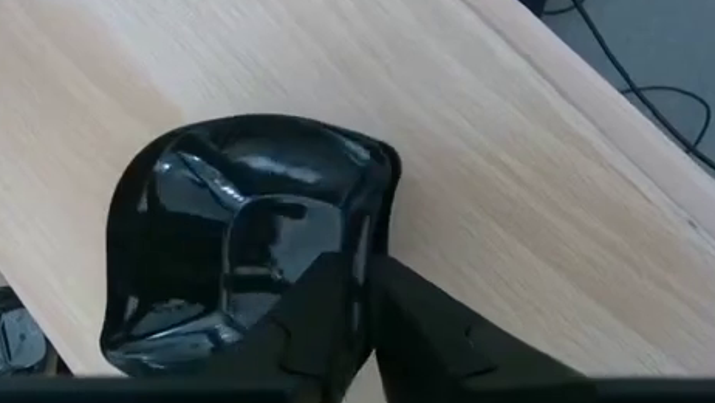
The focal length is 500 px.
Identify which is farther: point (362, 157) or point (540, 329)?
point (540, 329)

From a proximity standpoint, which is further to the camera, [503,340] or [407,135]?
[407,135]

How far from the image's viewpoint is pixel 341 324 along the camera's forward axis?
0.082 meters

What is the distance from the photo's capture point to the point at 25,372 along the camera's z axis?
0.355m

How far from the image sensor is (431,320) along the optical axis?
7.5 cm

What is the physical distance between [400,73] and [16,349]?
0.368 m

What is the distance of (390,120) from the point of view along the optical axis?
6.26 inches

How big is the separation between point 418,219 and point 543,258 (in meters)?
0.038

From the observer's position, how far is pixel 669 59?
3.059 ft

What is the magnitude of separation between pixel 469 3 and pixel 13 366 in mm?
402

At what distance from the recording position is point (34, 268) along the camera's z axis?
19.9 centimetres

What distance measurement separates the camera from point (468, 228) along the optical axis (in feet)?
0.512

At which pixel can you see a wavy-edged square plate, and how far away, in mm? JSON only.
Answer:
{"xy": [214, 262], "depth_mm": 133}

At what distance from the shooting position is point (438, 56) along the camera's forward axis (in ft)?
0.504

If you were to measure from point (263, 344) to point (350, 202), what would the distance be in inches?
2.44

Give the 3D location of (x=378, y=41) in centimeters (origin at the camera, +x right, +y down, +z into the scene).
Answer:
(0.6, -5.1, 15.8)

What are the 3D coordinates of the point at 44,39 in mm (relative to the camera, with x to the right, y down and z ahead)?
(-129, -66, 190)

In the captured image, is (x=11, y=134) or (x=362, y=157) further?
(x=11, y=134)
